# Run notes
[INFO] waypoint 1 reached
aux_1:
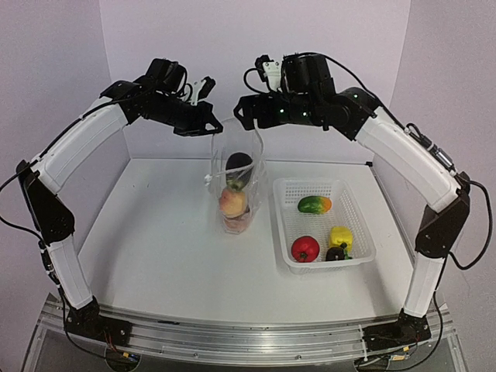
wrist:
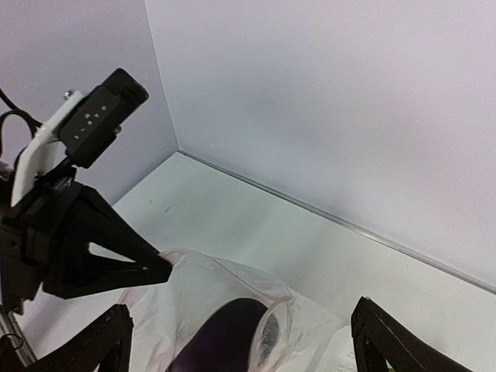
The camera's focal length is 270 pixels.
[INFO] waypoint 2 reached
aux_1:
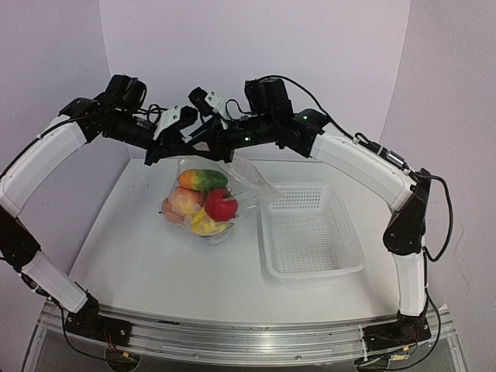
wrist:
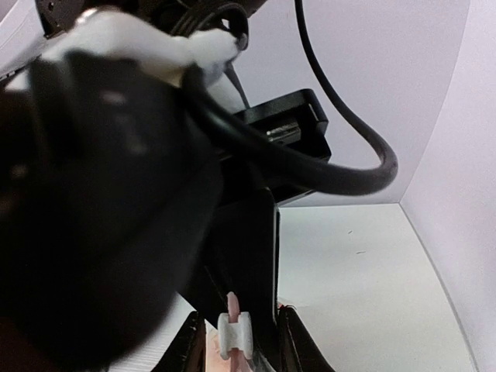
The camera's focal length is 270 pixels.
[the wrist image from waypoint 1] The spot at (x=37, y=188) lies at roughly twelve centimetres from the camera.
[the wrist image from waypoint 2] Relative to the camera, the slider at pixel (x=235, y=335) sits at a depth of eight centimetres.
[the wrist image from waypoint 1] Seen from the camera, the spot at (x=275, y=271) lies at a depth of fifty-four centimetres.
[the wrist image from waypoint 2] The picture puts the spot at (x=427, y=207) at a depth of fifty-eight centimetres.
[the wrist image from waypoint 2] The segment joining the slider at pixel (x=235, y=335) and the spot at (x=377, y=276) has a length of fifty-four centimetres.
